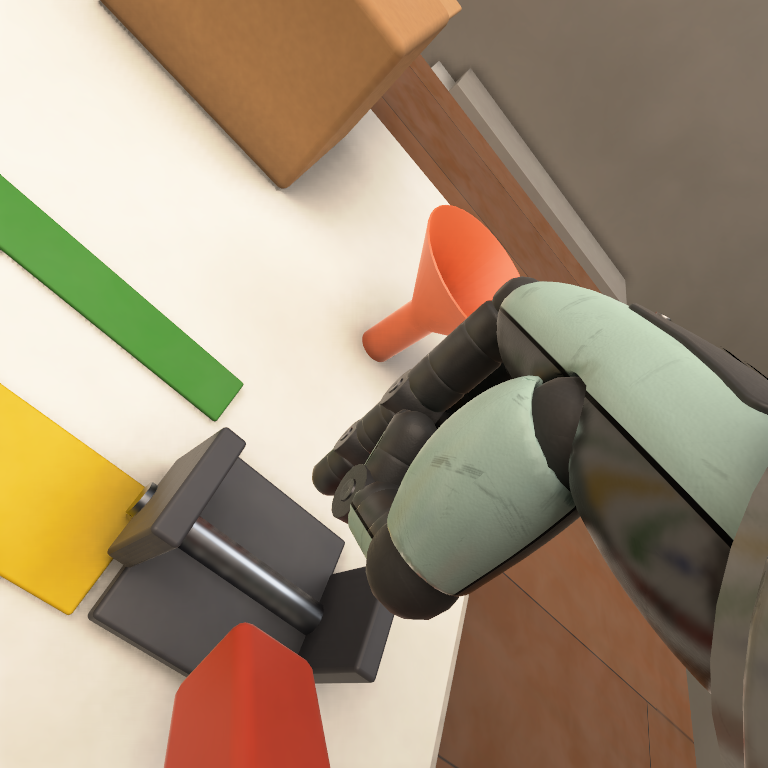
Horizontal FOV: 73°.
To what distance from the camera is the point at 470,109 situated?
1.468 meters

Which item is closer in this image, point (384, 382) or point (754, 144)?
point (384, 382)

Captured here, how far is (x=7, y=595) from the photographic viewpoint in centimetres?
18.2

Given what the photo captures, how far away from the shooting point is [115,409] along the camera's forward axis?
232 mm

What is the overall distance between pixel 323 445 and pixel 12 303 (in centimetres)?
16.7

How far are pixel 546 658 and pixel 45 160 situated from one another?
47.1 centimetres

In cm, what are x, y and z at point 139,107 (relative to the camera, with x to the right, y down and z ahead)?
(-14.8, -16.7, 31.1)

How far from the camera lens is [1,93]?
254 mm

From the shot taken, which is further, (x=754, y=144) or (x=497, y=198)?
(x=754, y=144)

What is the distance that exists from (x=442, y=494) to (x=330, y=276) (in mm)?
310

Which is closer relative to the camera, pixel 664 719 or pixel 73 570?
pixel 73 570

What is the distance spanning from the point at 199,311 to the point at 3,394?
0.342 feet

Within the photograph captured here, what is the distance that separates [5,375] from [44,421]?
0.024 m

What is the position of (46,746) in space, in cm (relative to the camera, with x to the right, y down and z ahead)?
(-11.4, 12.3, 17.4)

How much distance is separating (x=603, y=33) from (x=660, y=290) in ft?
2.811

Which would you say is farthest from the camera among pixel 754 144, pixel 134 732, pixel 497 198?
pixel 754 144

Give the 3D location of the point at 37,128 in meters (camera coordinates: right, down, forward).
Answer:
(-0.175, -0.129, 0.260)

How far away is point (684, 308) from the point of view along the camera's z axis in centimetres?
186.8

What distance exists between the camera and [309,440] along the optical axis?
301mm

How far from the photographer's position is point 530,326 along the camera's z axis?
0.096 meters

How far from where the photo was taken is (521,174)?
1.542 m

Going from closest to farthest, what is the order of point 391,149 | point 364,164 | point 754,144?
point 364,164, point 391,149, point 754,144

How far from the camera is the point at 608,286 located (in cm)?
169.0
